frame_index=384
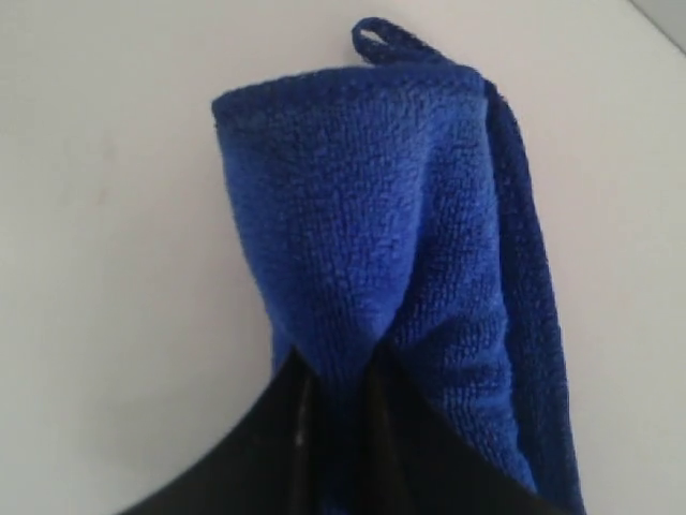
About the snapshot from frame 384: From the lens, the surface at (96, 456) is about 14.4 centimetres away.
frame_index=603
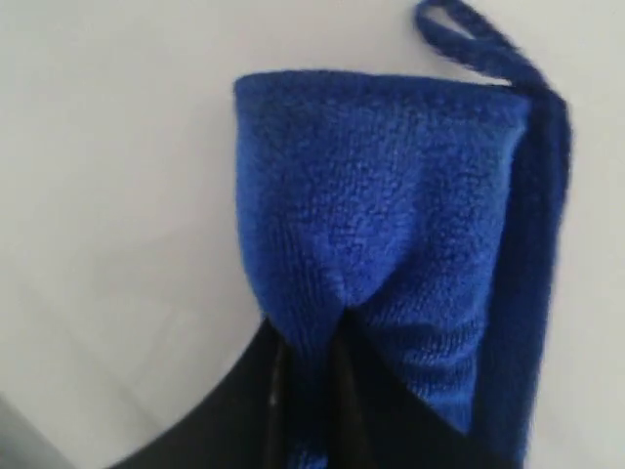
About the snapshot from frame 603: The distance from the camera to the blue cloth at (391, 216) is 11.4 centimetres.
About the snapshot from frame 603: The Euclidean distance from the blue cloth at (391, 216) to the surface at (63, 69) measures 8.8 centimetres.
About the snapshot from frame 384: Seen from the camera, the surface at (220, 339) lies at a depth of 15.0 centimetres.
